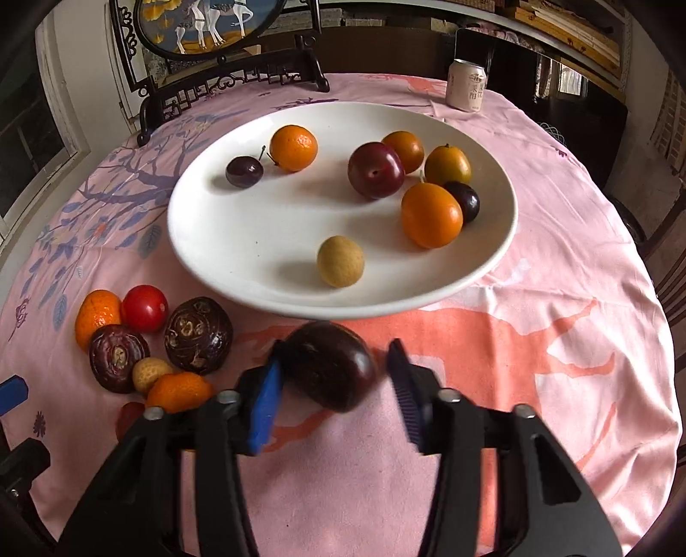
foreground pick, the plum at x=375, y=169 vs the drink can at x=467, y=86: plum
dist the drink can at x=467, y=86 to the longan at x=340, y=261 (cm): 40.1
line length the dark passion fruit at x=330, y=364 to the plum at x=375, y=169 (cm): 12.4
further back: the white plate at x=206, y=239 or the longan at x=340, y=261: white plate
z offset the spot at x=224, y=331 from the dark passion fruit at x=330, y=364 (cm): 2.9
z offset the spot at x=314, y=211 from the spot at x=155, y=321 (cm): 5.3
